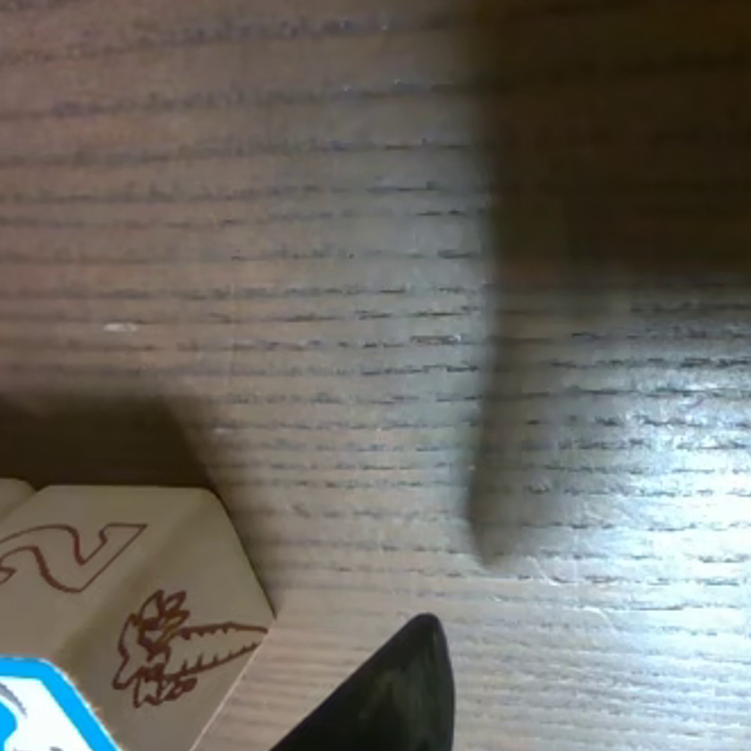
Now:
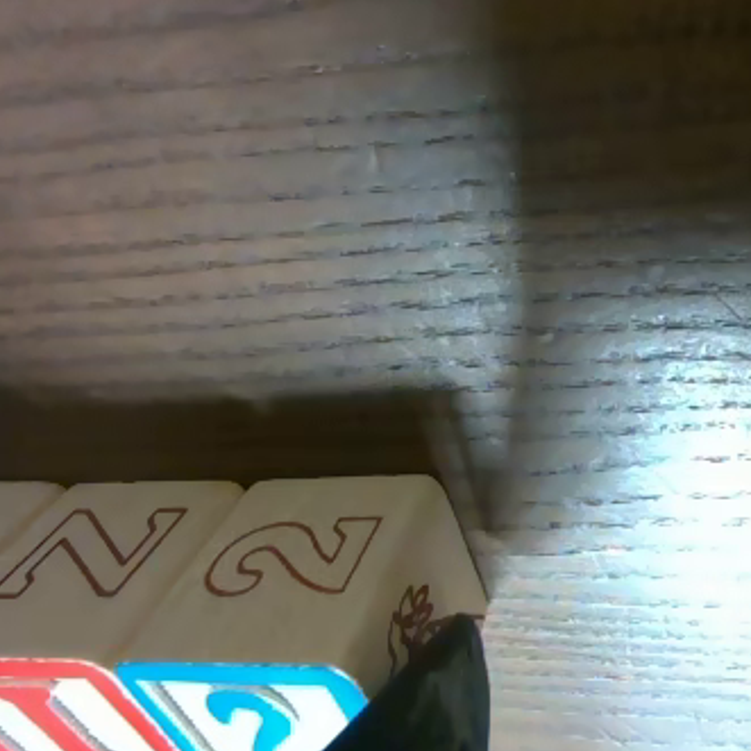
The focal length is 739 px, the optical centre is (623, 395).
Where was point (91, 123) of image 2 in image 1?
[278, 177]
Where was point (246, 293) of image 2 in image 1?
[397, 343]
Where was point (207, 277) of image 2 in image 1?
[361, 326]
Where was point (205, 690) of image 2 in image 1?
moved
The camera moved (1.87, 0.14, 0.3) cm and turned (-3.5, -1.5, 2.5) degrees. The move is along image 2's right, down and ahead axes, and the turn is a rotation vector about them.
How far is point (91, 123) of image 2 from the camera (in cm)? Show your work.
Match in image 1: (278, 177)
Lens distortion: small
Corrected for the turn = (278, 177) rotated by (3.5, 1.5, -2.5) degrees = (285, 145)
Disparity in x = 285 − 91 = 194 px
Pixels from centre = 285 − 623 = -338 px
Depth = (focal length × move right − pixels from centre × move ahead) ÷ disparity = (739 × 1.87 − (-338) × 0.3) ÷ 194 = (1381.93 − (-101.4)) ÷ 194 = 1483.33 ÷ 194 = 7.6 cm
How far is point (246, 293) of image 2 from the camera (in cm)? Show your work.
Match in image 1: (397, 343)
Lens distortion: small
Corrected for the turn = (397, 343) rotated by (3.5, 1.5, -2.5) degrees = (414, 307)
Disparity in x = 414 − 246 = 168 px
Pixels from centre = 414 − 623 = -209 px
Depth = (focal length × move right − pixels from centre × move ahead) ÷ disparity = (739 × 1.87 − (-209) × 0.3) ÷ 168 = (1381.93 − (-62.7)) ÷ 168 = 1444.63 ÷ 168 = 8.6 cm
